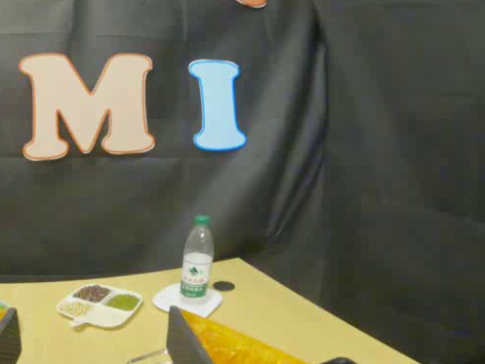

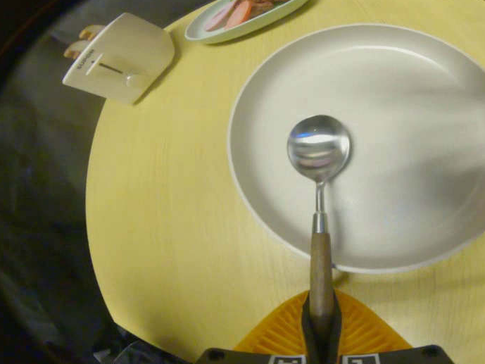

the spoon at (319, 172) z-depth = 0.150 m
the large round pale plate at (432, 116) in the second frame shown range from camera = 0.121 m
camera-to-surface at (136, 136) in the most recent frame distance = 0.327 m
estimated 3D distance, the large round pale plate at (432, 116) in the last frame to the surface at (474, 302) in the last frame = 0.168 m
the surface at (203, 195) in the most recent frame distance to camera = 0.221 m
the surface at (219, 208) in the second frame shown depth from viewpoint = 0.208 m
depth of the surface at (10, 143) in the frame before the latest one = 0.627 m
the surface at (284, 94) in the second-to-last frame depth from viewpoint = 1.024 m
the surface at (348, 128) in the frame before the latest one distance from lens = 1.057 m
